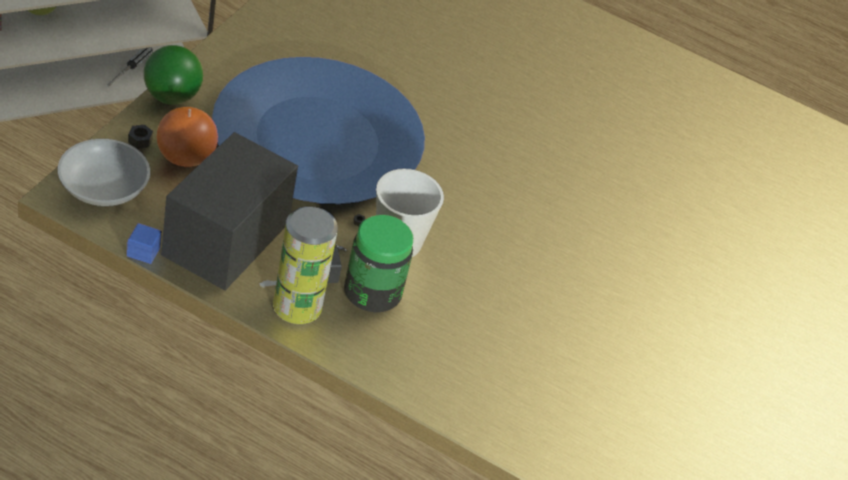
Along the camera's viewing axis, the cup near (410, 201) is 1.8 m out.
The distance from the camera to the plate near (324, 124) comes out to 1.9 m.
The nearer to the camera, of point (295, 94) and the can near (304, 265), is the can near (304, 265).
From the lens, point (415, 80) is about 2.0 m away.
In camera coordinates, the bowl near (103, 171) has a depth of 1.8 m.
The depth of point (45, 403) is 2.6 m.
Measured in 3D, the distance from point (415, 80) to the cup near (410, 201) is 0.3 m.
